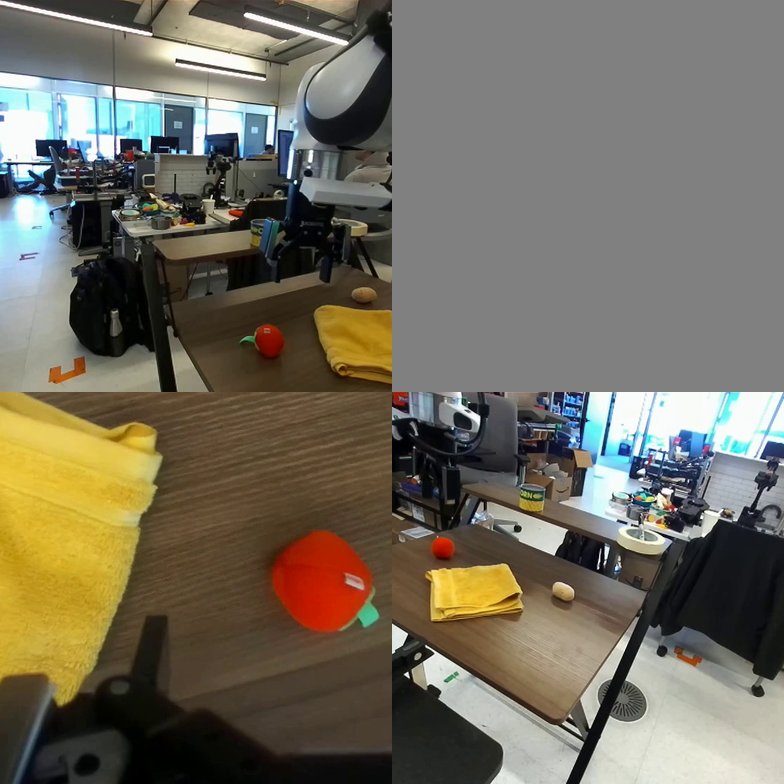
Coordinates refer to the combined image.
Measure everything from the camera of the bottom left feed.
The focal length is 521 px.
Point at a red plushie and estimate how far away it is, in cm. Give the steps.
Pixel: (316, 583)
Opposite edges: (293, 542), (351, 623)
Size in the image = √((351 − 293)² + (623 − 542)²) = 100 px
Physical size ≈ 5.5 cm
Distance = focal length × physical size / size in the image = 521 × 5.5 / 100 = 28.7 cm
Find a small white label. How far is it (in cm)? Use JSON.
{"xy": [355, 581], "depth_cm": 27.2}
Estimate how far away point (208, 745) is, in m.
0.090
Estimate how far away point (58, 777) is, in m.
0.100
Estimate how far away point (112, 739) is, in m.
0.103
